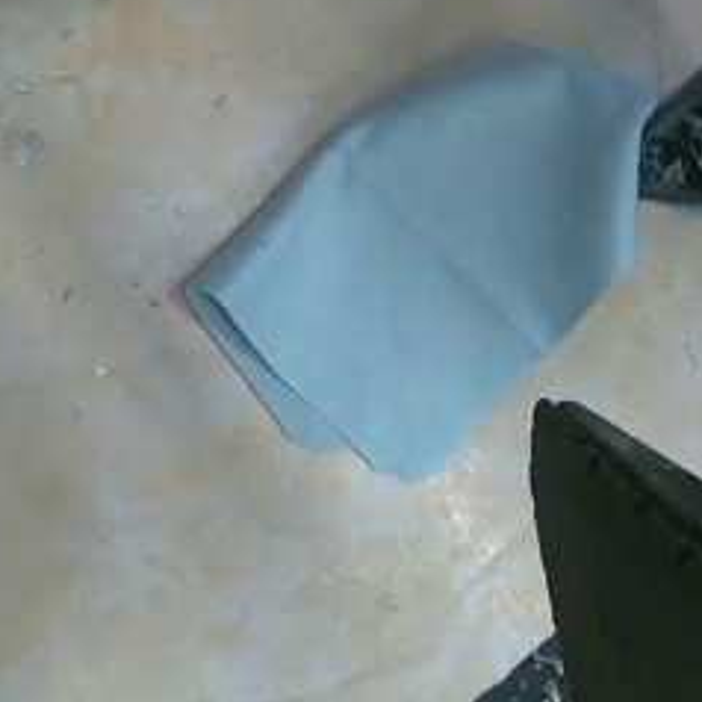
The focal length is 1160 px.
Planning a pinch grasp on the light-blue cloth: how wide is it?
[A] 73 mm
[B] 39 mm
[A] 73 mm
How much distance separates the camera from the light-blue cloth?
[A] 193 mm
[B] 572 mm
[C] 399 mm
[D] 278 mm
[D] 278 mm
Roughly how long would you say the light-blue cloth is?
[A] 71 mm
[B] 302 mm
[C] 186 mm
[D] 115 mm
[D] 115 mm
